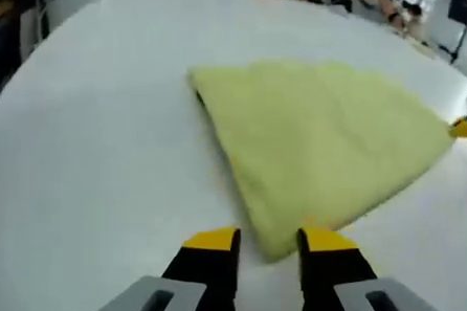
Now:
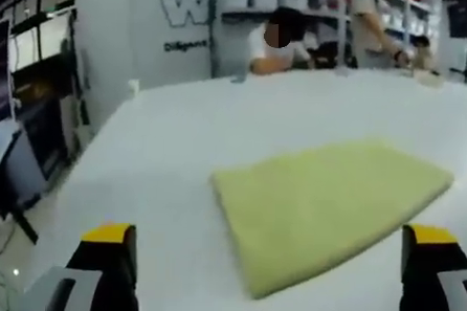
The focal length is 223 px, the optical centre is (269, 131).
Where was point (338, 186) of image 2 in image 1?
[377, 142]
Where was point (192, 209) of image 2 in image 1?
[170, 160]
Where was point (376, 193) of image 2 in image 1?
[415, 159]
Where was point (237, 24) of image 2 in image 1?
out of view
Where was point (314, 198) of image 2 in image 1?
[356, 155]
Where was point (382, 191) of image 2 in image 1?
[420, 158]
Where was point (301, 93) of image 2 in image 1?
[298, 19]
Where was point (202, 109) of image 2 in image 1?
[182, 14]
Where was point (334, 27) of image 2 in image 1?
out of view
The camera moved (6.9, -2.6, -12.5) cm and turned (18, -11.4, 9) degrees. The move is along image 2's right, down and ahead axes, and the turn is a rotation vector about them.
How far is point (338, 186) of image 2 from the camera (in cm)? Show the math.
Same point in image 1: (377, 142)
Lens distortion: too large to triangulate
Depth by eye ≈ 31.9 cm
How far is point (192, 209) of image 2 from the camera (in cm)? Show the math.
Same point in image 1: (170, 160)
Lens distortion: too large to triangulate
Depth by eye ≈ 27.9 cm
